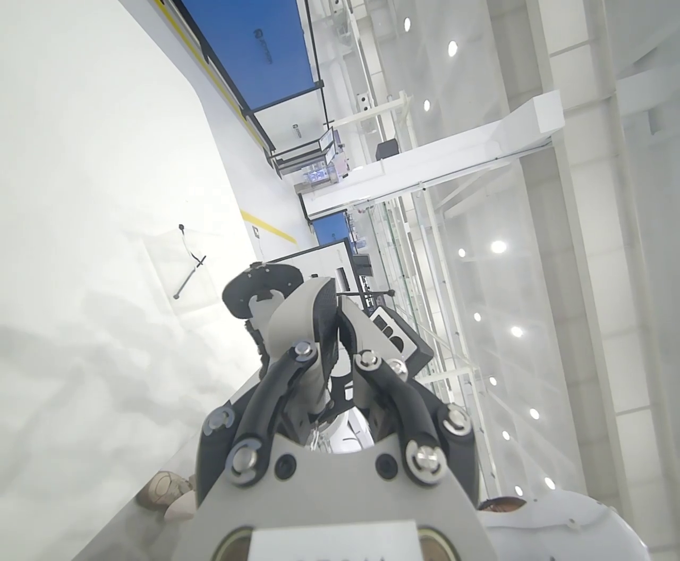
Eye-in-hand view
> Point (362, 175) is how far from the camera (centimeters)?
Looks like 335 cm.
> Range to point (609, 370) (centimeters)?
It's roughly 253 cm from the lens.
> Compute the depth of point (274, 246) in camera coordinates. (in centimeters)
Its depth is about 241 cm.
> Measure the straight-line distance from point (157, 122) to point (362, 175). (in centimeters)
approx 340 cm
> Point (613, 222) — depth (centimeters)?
Estimated at 228 cm.
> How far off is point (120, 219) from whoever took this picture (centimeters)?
Around 24 cm.
